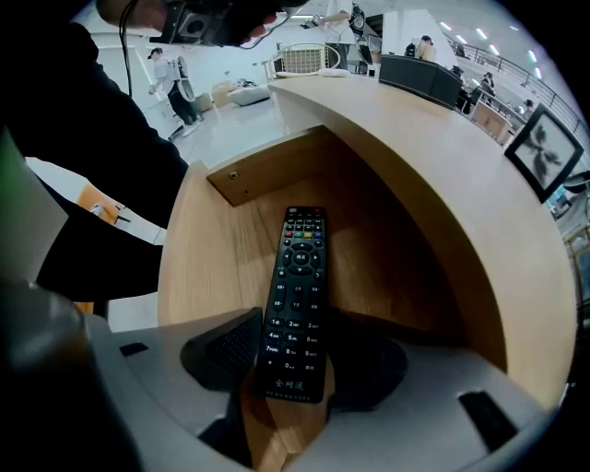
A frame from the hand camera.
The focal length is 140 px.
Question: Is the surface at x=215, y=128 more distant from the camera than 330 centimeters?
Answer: no

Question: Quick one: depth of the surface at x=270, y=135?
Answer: 106 centimeters

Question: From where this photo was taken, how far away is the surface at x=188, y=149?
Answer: 128 centimeters

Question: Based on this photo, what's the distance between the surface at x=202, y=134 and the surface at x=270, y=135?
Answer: 131 centimeters

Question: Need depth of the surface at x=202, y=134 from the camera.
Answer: 148 centimeters

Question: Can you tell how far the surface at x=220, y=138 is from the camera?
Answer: 122 centimeters

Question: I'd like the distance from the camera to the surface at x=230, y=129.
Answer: 131 centimeters

